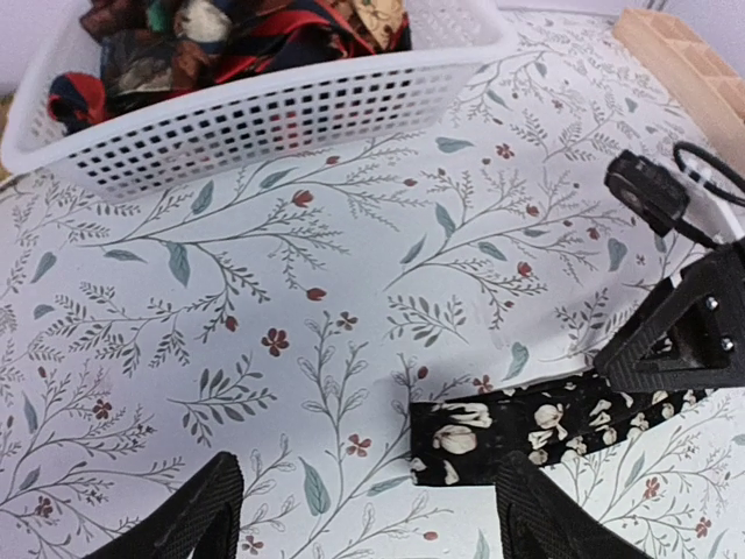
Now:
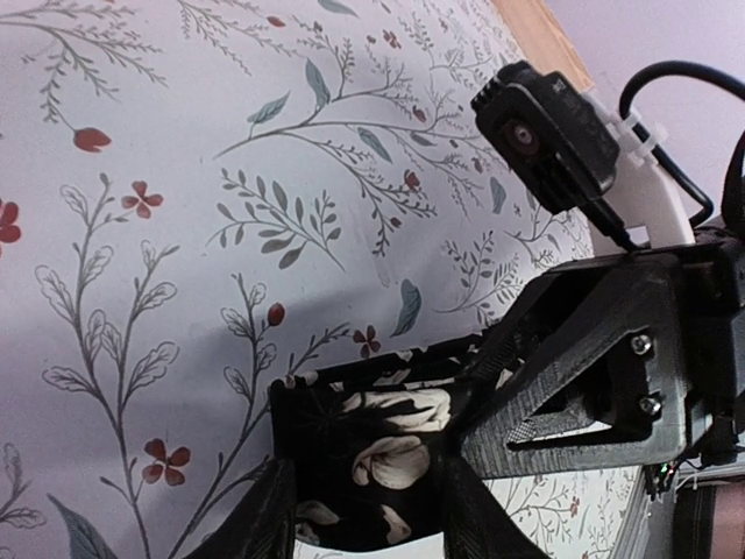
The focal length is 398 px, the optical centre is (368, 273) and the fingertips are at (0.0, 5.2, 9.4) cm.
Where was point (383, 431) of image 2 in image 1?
[448, 421]
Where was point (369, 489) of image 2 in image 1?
[439, 451]
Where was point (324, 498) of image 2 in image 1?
[420, 456]
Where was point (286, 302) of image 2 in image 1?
[429, 365]
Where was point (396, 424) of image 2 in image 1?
[455, 419]
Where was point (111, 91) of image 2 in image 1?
[320, 265]
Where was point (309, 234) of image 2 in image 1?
[443, 324]
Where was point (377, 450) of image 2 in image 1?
[445, 431]
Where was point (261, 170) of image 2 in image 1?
[411, 292]
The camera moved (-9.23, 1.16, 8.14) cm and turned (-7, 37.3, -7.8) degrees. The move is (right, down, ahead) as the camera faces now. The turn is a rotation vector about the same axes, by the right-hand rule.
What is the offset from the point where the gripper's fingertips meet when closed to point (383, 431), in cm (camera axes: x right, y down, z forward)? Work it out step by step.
Same point in image 1: (448, 421)
Lens distortion: small
Corrected for the turn = (448, 421) rotated by (7, -37.3, 7.8) degrees = (157, 370)
Disparity in x = 157 - 383 = -226 px
Pixels from centre = 157 - 368 = -211 px
Depth = (focal length * move right - pixels from centre * move ahead) / disparity = (398 * (-9.23) - (-211) * 8.14) / (-226) = (-3673.54 - (-1717.54)) / (-226) = -1956 / (-226) = 8.7 cm
Right of the camera ≈ 0.3 cm
Down from the camera ≈ 3.6 cm
Offset = (right, down, depth) - fingertips = (0.3, 3.6, 8.7) - (0.0, 5.2, 9.4) = (0.3, -1.6, -0.7) cm
Between the fingers? maybe
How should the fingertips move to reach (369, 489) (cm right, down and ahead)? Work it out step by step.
Same point in image 1: (439, 451)
Lens distortion: large, but it mostly cancels out here
Corrected for the turn = (439, 451) rotated by (7, -37.3, 7.8) degrees = (142, 401)
Disparity in x = 142 - 369 = -227 px
Pixels from centre = 142 - 368 = -226 px
Depth = (focal length * move right - pixels from centre * move ahead) / disparity = (398 * (-9.23) - (-226) * 8.14) / (-227) = (-3673.54 - (-1839.64)) / (-227) = -1833.9 / (-227) = 8.1 cm
Right of the camera ≈ 0.0 cm
Down from the camera ≈ 4.9 cm
Offset = (right, down, depth) - fingertips = (0.0, 4.9, 8.1) - (0.0, 5.2, 9.4) = (0.0, -0.3, -1.3) cm
Between the fingers? yes
